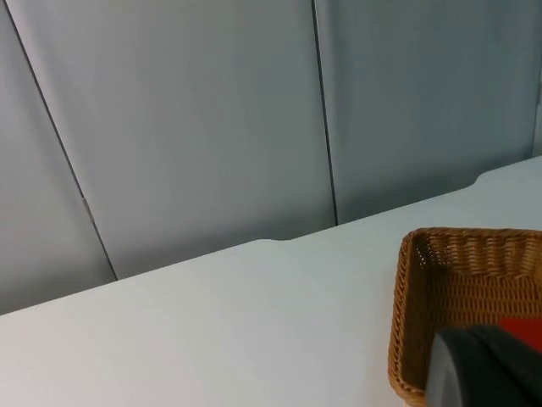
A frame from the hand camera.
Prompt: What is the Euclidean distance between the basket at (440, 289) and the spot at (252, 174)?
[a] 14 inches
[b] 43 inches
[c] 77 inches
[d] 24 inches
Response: a

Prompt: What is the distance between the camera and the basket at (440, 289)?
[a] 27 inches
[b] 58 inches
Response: a

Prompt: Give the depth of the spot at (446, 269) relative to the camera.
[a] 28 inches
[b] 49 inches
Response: a

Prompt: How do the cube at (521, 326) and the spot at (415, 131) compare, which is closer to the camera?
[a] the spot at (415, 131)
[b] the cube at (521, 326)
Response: b

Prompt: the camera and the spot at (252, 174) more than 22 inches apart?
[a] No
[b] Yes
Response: b

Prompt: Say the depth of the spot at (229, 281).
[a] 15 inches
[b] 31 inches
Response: b

